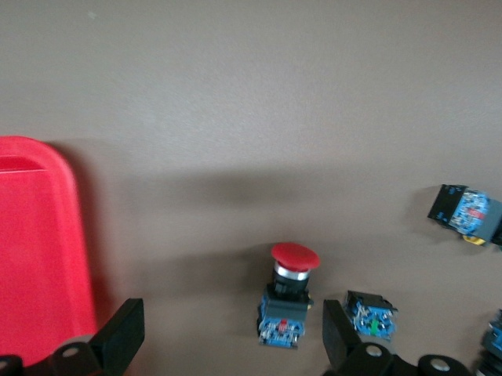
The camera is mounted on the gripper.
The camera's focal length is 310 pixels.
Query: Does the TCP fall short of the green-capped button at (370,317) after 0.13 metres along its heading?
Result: no
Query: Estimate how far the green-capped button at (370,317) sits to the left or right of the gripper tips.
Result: The lateral offset of the green-capped button at (370,317) from the gripper fingertips is 0.105 metres right.
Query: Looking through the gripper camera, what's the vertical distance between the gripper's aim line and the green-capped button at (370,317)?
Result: In the gripper frame, the vertical correction needed to align with the green-capped button at (370,317) is 0.047 metres down.
